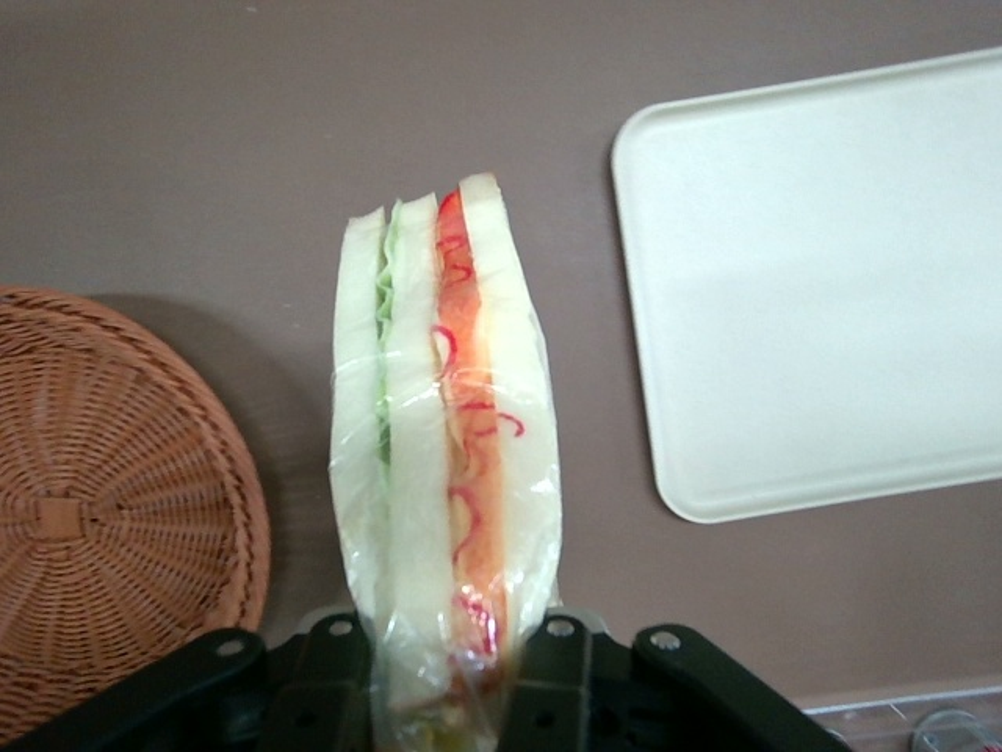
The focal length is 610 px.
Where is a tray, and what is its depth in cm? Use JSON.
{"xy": [811, 223], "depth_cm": 38.5}
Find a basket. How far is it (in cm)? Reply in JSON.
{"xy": [133, 517], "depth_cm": 38.9}
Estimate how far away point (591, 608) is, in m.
0.414
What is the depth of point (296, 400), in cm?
39.8
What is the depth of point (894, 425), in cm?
39.8
